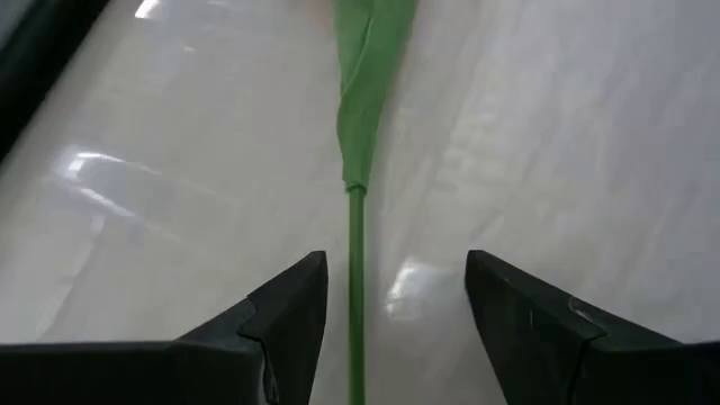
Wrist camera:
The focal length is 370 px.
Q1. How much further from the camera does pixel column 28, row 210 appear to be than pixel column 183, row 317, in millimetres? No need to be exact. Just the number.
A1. 35

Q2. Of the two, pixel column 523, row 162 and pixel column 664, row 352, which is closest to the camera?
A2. pixel column 664, row 352

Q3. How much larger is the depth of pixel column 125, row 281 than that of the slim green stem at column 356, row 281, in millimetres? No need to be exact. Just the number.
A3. 24

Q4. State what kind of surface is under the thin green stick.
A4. A shiny, whitish surface.

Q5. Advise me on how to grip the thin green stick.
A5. Close gently around its straight, narrow part.

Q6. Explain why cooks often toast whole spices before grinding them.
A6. Toasting brings out their aroma and deepens their flavor.

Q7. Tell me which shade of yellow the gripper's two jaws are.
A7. They're black, not yellow.

